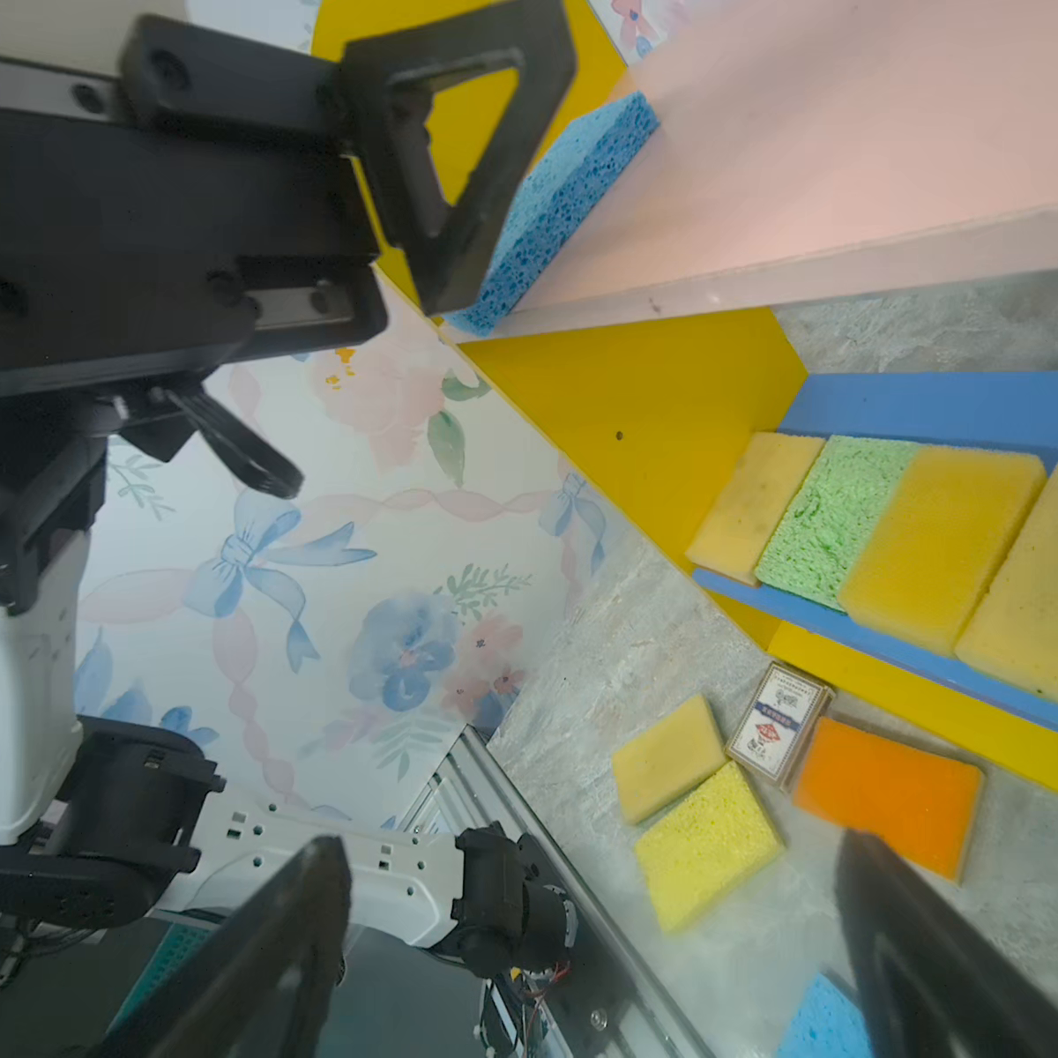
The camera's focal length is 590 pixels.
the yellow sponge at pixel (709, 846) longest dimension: 11.8 cm
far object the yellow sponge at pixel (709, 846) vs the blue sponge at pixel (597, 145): the yellow sponge
